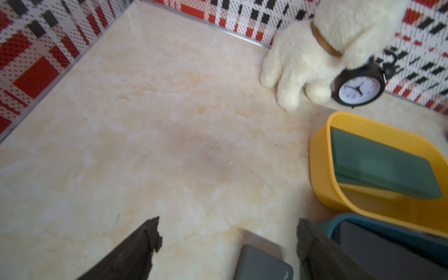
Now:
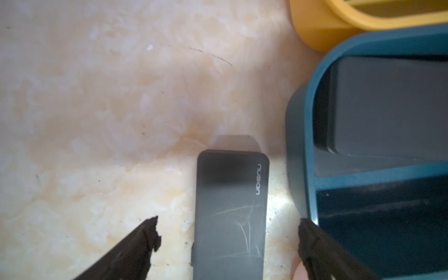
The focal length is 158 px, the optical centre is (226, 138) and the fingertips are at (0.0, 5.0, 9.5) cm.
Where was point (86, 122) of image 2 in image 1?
[174, 191]
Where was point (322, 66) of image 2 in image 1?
[334, 220]
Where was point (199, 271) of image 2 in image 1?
out of view
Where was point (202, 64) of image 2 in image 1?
[257, 184]
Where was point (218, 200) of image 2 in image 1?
out of view
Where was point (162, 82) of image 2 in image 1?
[231, 185]
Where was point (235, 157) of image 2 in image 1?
[271, 259]
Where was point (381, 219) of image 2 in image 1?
out of view
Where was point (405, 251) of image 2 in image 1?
out of view
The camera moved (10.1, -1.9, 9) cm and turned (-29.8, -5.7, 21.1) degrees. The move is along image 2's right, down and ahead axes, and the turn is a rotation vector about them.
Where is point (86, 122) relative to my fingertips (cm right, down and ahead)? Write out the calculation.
Match in image 1: (174, 191)
Lens distortion: small
Corrected for the turn = (174, 191) rotated by (29.8, 5.7, -21.1) degrees = (199, 119)
Disparity in x = 199 - 86 = 113 px
Pixels from centre = 199 - 226 = -27 px
Depth = (focal length * move right - pixels from centre * move ahead) / disparity = (158 * 10.1 - (-27) * 9) / 113 = (1595.8 - (-243)) / 113 = 1838.8 / 113 = 16.3 cm
Right of the camera ~ -14.5 cm
Down from the camera ~ -1.5 cm
Offset = (right, down, depth) - fingertips = (-14.5, -1.5, 16.3) - (0.0, 5.0, 9.5) = (-14.5, -6.5, 6.8) cm
Between the fingers? no
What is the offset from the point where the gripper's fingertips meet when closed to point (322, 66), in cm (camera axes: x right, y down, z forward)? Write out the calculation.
Match in image 1: (334, 220)
Lens distortion: small
Corrected for the turn = (334, 220) rotated by (29.8, 5.7, -21.1) degrees = (359, 89)
Disparity in x = 359 - 322 = 37 px
Pixels from centre = 359 - 226 = 133 px
Depth = (focal length * move right - pixels from centre * move ahead) / disparity = (158 * 10.1 - 133 * 9) / 37 = (1595.8 - 1197) / 37 = 398.8 / 37 = 10.8 cm
Right of the camera ~ 6.6 cm
Down from the camera ~ -4.6 cm
Offset = (right, down, depth) - fingertips = (6.6, -4.6, 10.8) - (0.0, 5.0, 9.5) = (6.6, -9.6, 1.3) cm
Between the fingers? no
